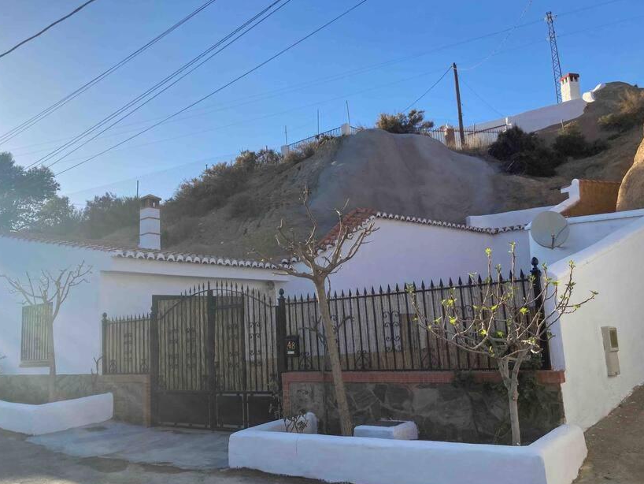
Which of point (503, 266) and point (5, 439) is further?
point (503, 266)

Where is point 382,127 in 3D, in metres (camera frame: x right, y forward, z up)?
(3.59, 32.56, 6.84)

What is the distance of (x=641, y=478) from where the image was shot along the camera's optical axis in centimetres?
477

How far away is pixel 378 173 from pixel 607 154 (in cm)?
1115

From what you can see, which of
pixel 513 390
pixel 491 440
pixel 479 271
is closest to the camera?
pixel 513 390

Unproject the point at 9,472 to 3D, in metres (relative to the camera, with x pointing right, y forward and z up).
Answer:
(-3.84, 6.60, -2.83)

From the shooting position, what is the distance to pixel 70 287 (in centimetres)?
1135

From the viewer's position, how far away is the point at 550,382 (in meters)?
5.53

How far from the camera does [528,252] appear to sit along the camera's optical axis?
1678cm

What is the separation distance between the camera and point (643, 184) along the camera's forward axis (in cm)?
1234

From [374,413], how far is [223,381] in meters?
2.83

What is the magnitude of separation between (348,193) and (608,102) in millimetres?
21259

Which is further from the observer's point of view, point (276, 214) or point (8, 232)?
point (276, 214)

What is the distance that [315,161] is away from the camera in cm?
2880

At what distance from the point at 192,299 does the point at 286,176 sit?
2039cm

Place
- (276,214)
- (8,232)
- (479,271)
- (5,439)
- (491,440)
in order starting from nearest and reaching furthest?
(491,440)
(5,439)
(8,232)
(479,271)
(276,214)

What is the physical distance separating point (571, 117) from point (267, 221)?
23.3 metres

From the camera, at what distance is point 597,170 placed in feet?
84.6

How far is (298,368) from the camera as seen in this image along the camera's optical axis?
25.6 ft

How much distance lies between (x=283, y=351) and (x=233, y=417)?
4.61 ft

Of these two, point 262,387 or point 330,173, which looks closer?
point 262,387

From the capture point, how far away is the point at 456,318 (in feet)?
16.2

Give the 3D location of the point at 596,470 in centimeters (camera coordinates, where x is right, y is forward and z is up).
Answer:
(251, 503, -210)
